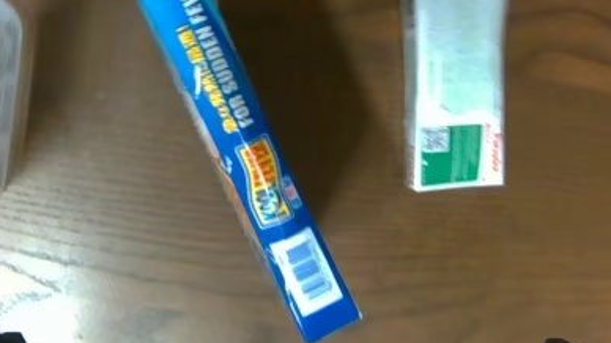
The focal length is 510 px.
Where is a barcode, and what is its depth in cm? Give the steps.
Pixel: (307, 276)
Edges: (285, 281), (327, 262)
Apparent size = √((327 - 285)² + (281 - 262)²) = 46 px
Real size ≈ 1.8 cm
Depth = focal length × real size / apparent size = 510 × 1.8 / 46 = 20.0 cm
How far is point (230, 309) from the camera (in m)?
0.32
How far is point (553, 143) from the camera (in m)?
0.32
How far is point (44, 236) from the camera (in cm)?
29.4
